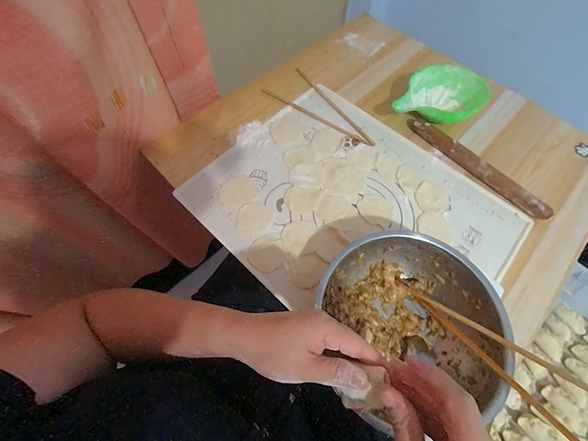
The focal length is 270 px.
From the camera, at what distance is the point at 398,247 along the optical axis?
39.5 centimetres

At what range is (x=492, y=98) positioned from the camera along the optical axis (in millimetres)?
609

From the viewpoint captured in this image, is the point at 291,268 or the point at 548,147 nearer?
the point at 291,268

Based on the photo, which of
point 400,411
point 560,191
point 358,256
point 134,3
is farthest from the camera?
point 560,191

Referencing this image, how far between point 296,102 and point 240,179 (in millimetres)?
228

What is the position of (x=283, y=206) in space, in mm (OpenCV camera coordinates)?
(-19, -25, 471)

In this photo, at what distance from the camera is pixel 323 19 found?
1029mm

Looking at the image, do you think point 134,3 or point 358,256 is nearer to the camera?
point 358,256

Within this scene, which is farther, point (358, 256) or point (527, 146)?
point (527, 146)

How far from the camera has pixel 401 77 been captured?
626 mm

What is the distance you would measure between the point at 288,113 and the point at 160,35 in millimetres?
267

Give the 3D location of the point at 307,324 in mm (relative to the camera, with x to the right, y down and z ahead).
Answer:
(12, 89, 230)

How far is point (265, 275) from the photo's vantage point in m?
0.428

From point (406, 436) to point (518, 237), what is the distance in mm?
426

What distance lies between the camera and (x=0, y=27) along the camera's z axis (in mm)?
264

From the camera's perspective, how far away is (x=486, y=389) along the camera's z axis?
305mm

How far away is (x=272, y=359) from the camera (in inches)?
8.86

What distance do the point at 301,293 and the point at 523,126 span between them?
0.591 meters

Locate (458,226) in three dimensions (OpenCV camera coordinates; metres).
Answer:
(0.283, 0.011, 0.461)

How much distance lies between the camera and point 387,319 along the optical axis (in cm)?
39.2

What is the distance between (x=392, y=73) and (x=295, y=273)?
529 millimetres

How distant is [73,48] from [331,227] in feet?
1.377

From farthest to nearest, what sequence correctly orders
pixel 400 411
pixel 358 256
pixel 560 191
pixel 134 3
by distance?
pixel 560 191, pixel 134 3, pixel 358 256, pixel 400 411
